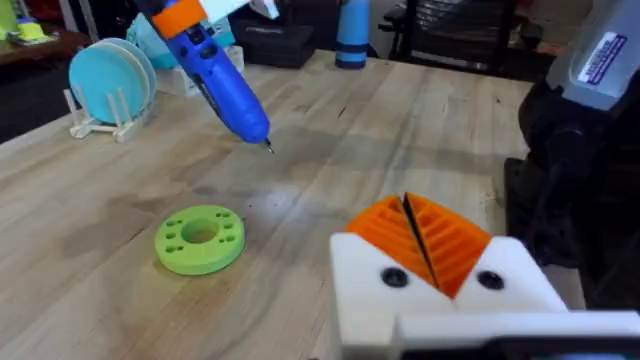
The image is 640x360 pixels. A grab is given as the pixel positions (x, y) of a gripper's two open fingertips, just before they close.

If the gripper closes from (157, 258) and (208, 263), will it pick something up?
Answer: No

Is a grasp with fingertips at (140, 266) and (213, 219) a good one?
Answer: No

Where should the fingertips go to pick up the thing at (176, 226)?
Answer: [[190, 295], [201, 236]]

